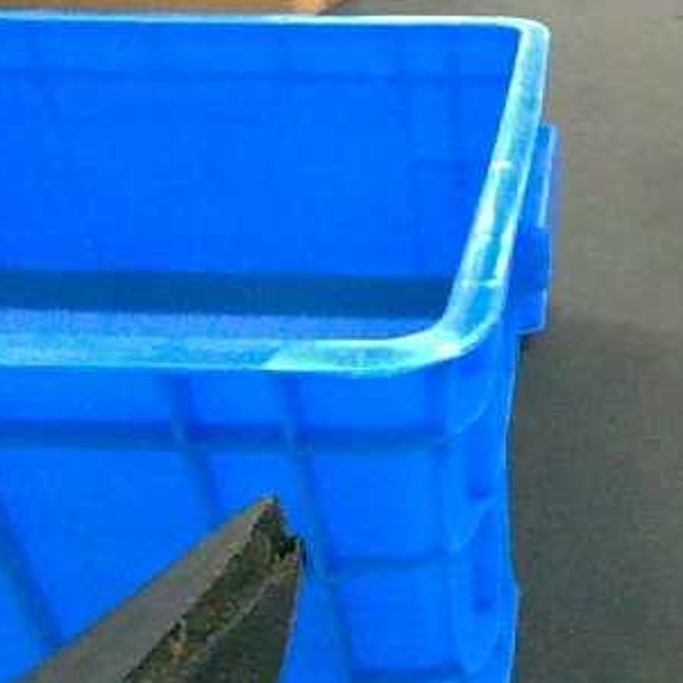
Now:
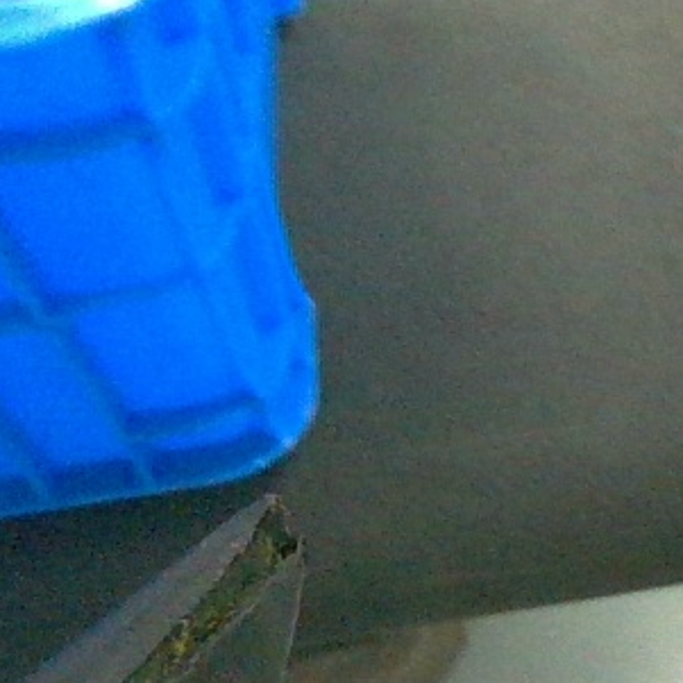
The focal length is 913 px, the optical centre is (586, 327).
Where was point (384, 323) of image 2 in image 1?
[575, 619]
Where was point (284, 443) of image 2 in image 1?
out of view
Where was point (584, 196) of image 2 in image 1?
out of view
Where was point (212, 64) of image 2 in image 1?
[489, 389]
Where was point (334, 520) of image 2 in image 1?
out of view
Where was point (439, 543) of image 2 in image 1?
out of view
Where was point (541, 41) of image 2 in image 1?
out of view
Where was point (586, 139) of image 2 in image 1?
out of view
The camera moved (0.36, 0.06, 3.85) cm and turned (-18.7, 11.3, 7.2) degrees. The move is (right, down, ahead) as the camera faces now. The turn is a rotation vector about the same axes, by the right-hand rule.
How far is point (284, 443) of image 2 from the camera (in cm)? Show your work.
Match in image 1: out of view, so can't triangulate
Depth by eye ≈ 26.6 cm
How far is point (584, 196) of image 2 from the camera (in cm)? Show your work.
Match in image 1: out of view, so can't triangulate
Depth by eye ≈ 38.5 cm
